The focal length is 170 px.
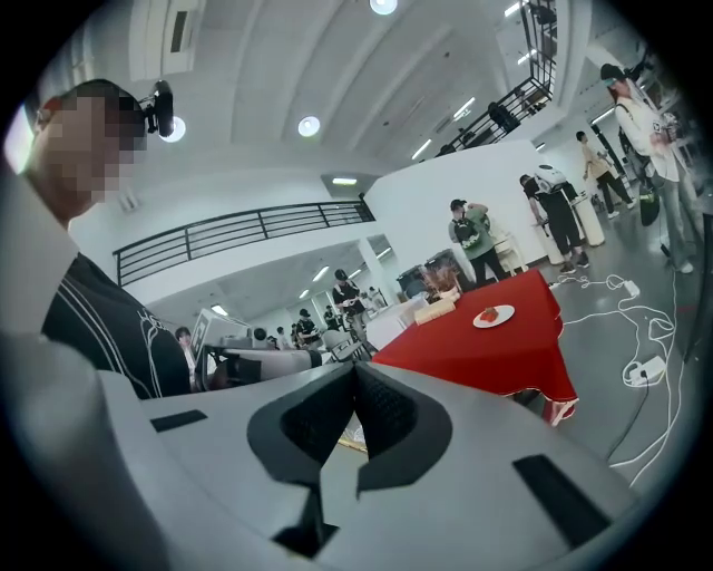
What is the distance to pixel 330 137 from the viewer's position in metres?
4.473

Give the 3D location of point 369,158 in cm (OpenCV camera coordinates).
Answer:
(49.9, -481.8, 572.0)

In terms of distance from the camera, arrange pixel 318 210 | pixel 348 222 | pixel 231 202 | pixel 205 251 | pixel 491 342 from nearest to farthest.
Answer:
pixel 491 342, pixel 205 251, pixel 231 202, pixel 318 210, pixel 348 222

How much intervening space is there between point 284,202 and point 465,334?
14.145 feet

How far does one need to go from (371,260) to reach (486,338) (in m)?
3.741

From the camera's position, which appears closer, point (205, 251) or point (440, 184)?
point (205, 251)

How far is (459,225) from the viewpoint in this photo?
7.163ft

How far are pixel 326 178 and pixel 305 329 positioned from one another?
4.879m

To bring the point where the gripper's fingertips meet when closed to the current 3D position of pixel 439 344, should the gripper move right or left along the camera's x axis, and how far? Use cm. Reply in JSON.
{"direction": "right", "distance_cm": 30.7}

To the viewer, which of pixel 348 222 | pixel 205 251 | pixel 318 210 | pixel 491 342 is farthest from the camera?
pixel 348 222

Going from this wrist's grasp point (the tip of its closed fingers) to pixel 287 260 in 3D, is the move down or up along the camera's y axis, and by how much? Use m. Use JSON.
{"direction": "up", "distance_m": 0.485}

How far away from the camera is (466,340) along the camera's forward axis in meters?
0.473

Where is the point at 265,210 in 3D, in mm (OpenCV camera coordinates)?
(-1916, -1525, 3158)

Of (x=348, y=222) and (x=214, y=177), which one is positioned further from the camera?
(x=348, y=222)

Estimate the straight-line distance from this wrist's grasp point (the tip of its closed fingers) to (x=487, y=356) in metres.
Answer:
0.443

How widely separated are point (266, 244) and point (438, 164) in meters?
3.773

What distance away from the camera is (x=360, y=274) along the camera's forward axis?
626.7cm

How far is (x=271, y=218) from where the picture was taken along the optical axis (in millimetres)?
3255

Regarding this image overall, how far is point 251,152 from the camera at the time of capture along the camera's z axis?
332.6cm

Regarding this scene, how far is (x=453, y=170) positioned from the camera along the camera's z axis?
2.709m

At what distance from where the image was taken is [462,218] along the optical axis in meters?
2.200

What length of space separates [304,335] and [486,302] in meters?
3.458

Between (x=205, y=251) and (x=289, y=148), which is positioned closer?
(x=205, y=251)

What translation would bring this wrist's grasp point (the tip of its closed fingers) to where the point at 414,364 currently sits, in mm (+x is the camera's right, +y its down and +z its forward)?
(213, 234, 436)

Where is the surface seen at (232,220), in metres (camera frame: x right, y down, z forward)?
(-2.463, -1.234, 2.797)

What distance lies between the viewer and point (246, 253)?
2611 millimetres

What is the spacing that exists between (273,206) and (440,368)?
401.3 centimetres
